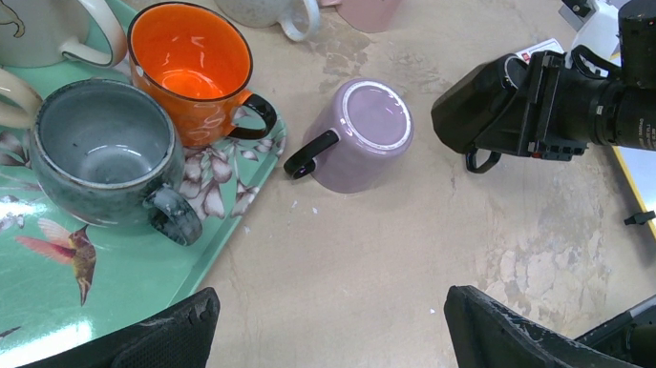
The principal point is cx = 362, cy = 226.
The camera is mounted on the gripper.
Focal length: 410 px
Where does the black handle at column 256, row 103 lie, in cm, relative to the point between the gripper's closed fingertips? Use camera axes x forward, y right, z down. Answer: (18.2, -7.8, -12.4)
